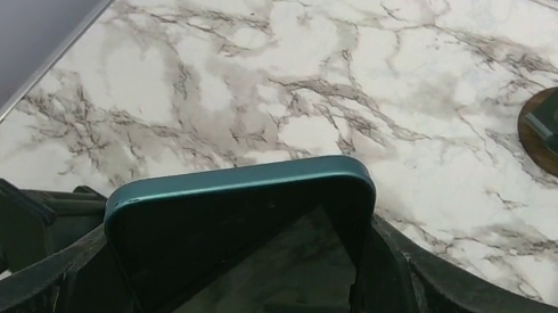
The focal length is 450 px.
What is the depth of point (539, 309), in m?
0.070
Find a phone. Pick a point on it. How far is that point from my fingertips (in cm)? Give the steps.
Where the fingertips would meet: pixel (250, 223), depth ≈ 14.9 cm
Phone: pixel (238, 258), depth ≈ 12.4 cm
Ahead = object depth − fingertip depth = 12.4 − 14.9 = -2.5 cm
Right of the fingertips ≈ -0.2 cm
Down from the fingertips ≈ 0.7 cm
Total distance = √(ahead² + right² + down²) = √((-2.5)² + (-0.2)² + 0.7²) = 2.6 cm
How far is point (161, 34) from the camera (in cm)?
46.2
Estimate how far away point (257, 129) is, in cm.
41.3
